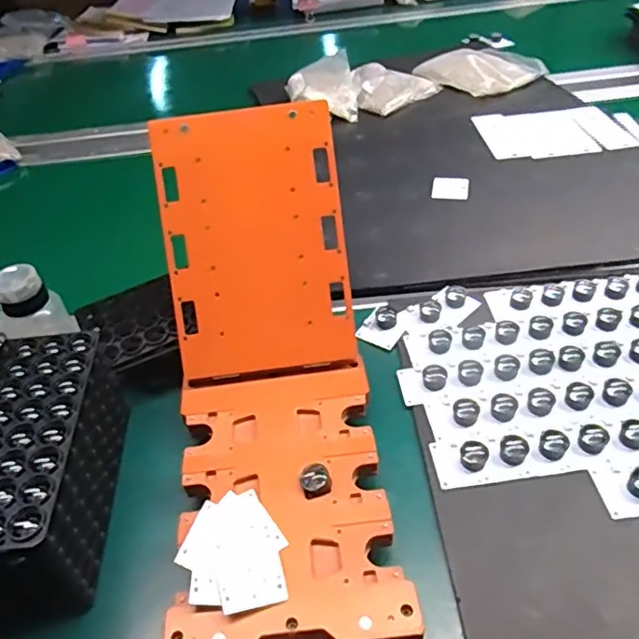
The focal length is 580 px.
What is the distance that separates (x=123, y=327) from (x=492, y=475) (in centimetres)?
36.2

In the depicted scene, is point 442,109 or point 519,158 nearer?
point 519,158

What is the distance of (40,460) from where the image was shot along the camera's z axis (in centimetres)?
39.9

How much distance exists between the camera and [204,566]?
39.7 cm

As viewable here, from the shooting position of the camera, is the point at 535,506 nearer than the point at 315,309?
Yes

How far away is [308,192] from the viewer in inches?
20.33

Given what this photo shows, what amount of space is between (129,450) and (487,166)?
59.6 centimetres

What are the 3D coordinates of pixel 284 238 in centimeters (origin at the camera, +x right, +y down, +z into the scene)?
(-3.1, -7.2, 51.6)

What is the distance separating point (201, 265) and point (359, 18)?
116.1cm

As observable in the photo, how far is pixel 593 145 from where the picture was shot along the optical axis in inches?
32.24

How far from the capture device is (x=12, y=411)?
43.0 cm

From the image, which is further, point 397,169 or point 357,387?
point 397,169

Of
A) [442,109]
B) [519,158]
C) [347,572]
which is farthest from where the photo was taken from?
[442,109]

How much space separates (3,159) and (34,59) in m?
0.498

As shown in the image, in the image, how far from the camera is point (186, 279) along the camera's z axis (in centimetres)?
51.5

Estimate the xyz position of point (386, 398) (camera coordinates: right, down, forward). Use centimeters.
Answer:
(6.2, 7.4, 54.5)

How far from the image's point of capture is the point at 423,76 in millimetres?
1042

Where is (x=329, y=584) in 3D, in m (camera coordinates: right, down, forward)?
(0.007, 0.182, 0.398)

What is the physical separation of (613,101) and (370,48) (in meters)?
0.703

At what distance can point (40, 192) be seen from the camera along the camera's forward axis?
0.976m

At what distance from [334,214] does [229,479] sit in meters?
0.245

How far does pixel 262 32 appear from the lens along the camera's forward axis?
1370mm

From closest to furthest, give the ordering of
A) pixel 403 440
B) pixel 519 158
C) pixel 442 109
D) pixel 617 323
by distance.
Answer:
pixel 403 440
pixel 617 323
pixel 519 158
pixel 442 109
